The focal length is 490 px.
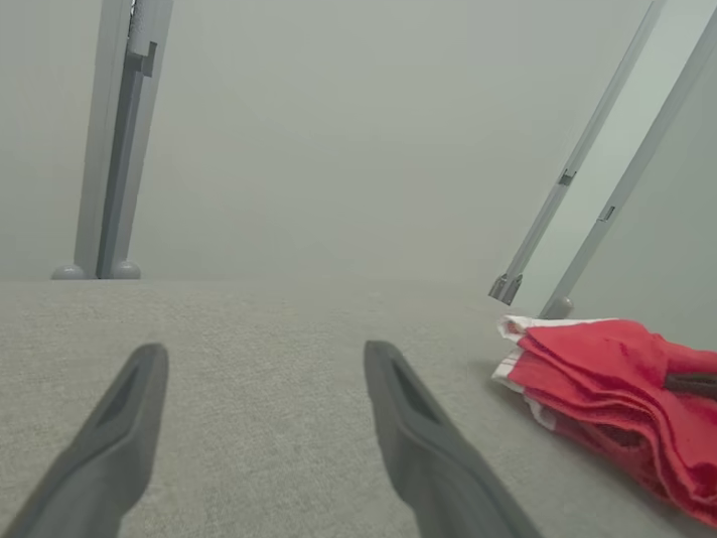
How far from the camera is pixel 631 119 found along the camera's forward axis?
120.7cm

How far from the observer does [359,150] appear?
809 millimetres

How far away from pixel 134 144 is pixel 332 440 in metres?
0.465

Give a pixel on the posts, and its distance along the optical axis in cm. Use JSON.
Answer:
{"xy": [128, 108], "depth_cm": 54.2}

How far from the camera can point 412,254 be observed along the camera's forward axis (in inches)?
40.79

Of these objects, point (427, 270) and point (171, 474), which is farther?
point (427, 270)

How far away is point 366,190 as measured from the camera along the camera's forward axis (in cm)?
86.1

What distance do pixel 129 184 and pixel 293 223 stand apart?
0.890ft

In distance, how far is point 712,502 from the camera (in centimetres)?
26.7

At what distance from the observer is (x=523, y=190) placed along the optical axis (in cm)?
120.0

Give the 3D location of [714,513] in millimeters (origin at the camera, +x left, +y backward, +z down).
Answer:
(-185, -272, 127)

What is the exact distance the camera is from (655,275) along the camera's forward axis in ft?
4.062

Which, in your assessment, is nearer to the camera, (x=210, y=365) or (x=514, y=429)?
(x=210, y=365)

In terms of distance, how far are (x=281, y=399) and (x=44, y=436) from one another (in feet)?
0.400

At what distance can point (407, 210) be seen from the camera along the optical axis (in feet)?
3.147

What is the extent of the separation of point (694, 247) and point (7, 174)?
1281 millimetres

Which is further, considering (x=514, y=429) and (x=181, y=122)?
(x=181, y=122)

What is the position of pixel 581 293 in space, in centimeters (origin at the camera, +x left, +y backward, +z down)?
(-54.7, -133.8, 6.7)
